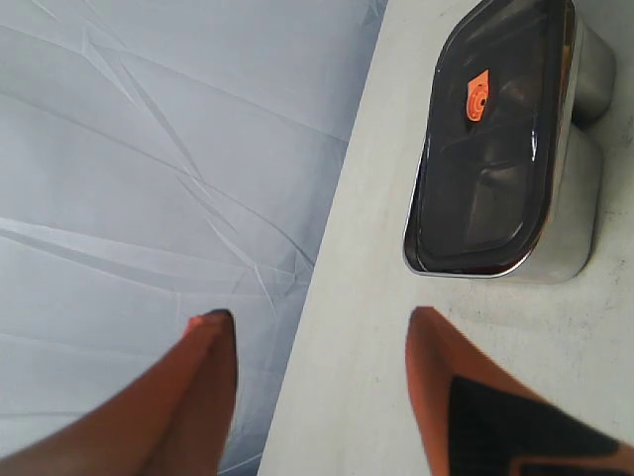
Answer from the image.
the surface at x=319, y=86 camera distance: 77 centimetres
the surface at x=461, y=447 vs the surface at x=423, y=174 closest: The surface at x=461, y=447
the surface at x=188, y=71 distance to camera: 68 centimetres
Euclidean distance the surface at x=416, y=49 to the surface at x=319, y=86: 18 centimetres
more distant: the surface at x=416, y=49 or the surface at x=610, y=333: The surface at x=416, y=49
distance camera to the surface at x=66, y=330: 61 centimetres
